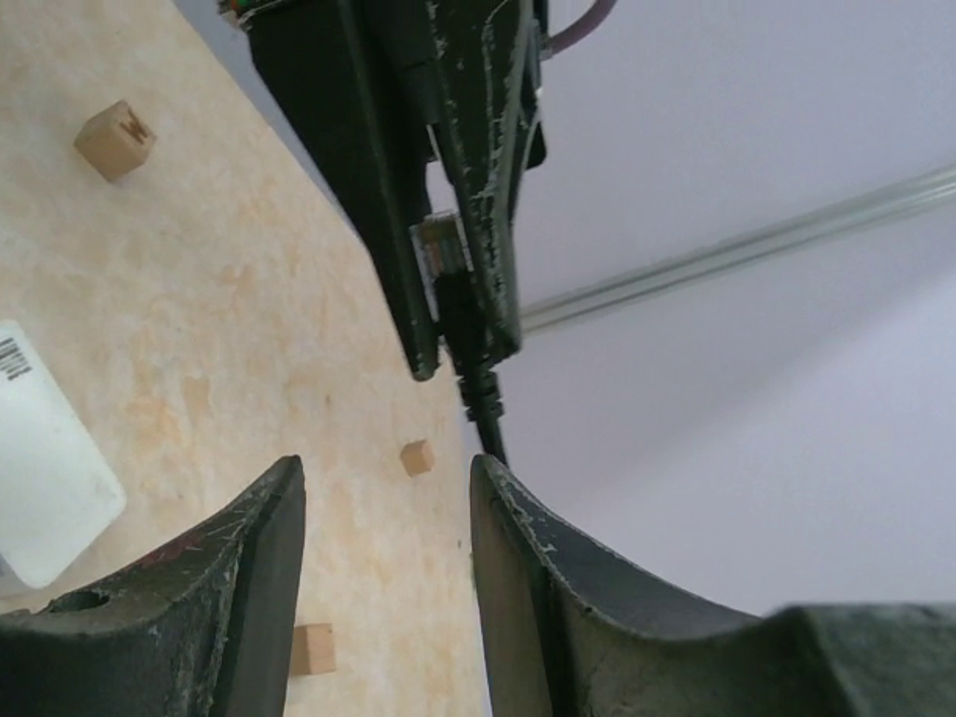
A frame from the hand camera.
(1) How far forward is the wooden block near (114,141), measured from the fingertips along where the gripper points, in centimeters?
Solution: Something like 28.3 cm.
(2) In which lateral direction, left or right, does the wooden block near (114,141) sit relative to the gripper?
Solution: The answer is left.
